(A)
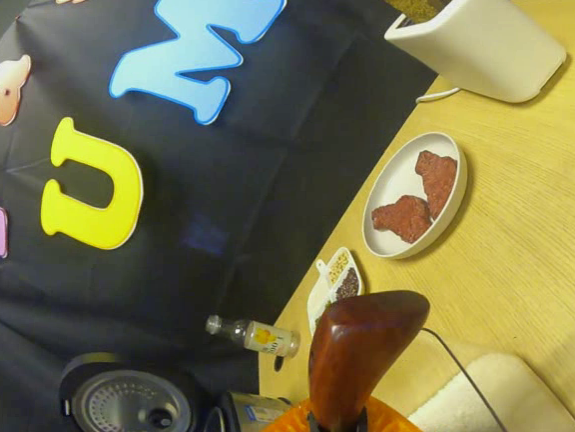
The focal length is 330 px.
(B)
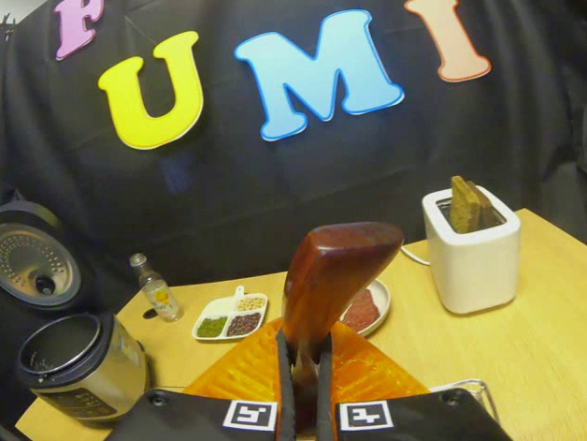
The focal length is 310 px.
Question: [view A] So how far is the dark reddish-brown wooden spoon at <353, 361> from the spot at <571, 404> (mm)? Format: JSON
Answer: {"answer_mm": 199}

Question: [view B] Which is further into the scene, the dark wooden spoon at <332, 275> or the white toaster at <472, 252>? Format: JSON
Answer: {"answer": "white toaster"}

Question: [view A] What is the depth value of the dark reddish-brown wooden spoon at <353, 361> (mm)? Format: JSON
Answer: {"answer_mm": 79}

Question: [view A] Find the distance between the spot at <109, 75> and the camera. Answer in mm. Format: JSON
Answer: {"answer_mm": 597}

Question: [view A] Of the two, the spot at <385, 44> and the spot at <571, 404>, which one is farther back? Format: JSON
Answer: {"answer": "spot at <385, 44>"}

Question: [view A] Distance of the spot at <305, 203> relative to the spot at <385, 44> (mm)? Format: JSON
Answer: {"answer_mm": 437}

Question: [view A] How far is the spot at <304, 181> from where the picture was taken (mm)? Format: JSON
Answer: {"answer_mm": 693}

